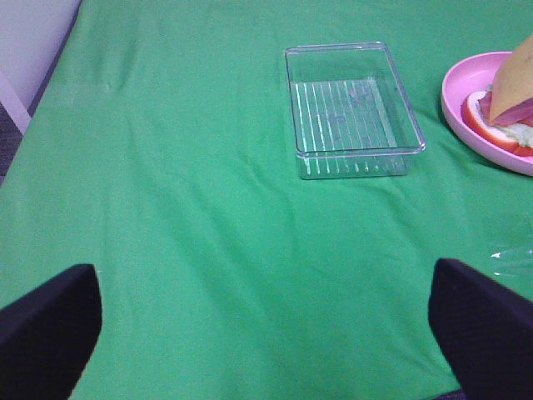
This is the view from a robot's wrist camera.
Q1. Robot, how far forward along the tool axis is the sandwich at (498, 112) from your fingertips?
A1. 35.6 centimetres

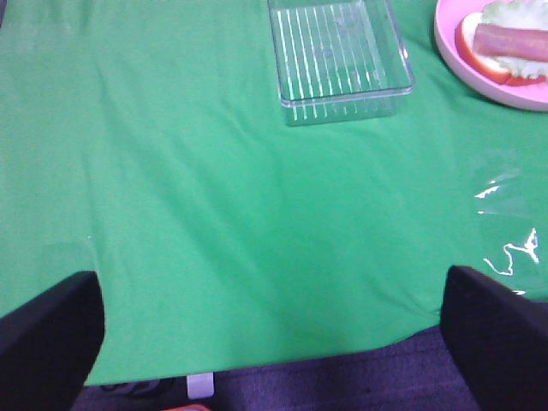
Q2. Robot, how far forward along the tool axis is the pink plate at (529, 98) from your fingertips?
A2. 32.4 centimetres

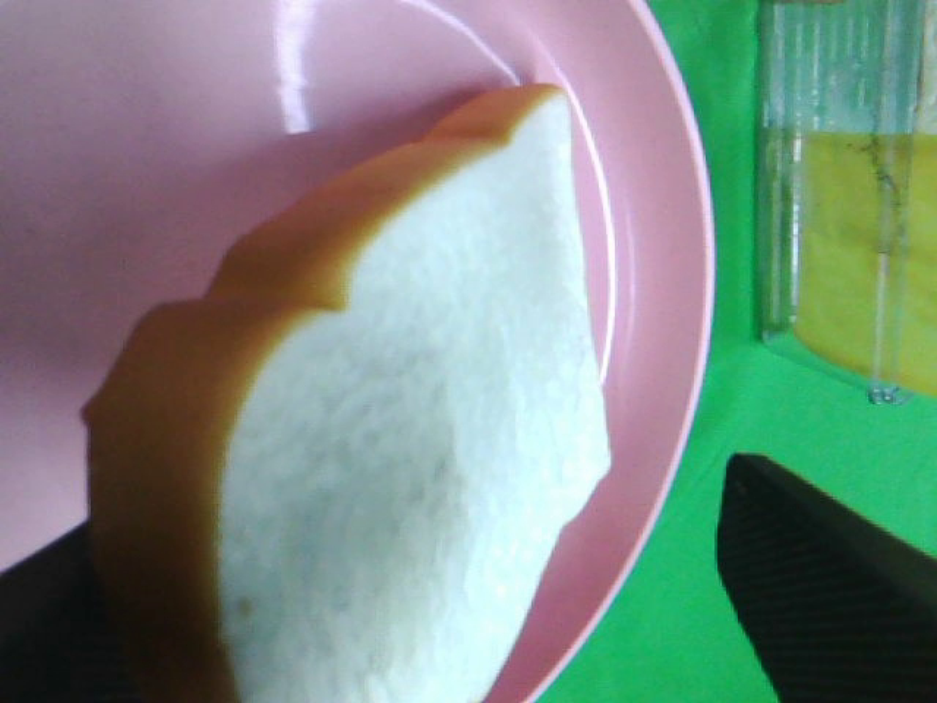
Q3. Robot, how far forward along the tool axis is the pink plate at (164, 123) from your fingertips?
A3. 3.5 centimetres

